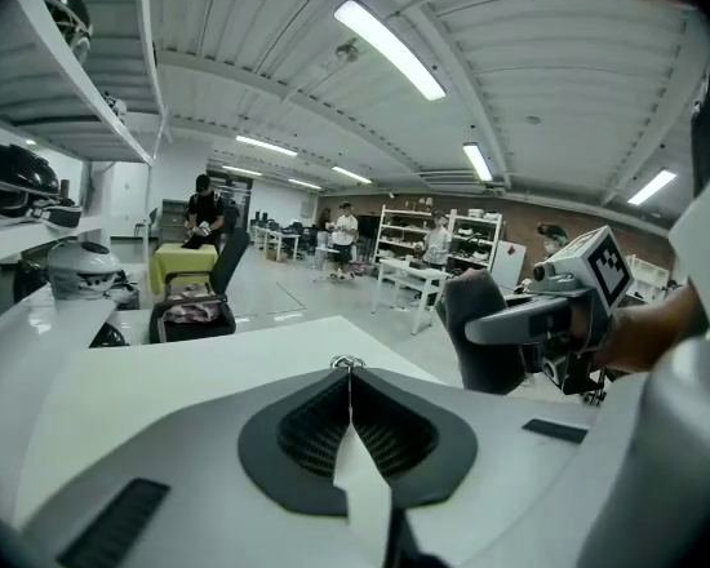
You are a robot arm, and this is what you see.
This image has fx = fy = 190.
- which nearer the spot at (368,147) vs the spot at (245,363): The spot at (245,363)
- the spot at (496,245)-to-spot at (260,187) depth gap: 1.56 metres
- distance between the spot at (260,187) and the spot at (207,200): 3.59 metres
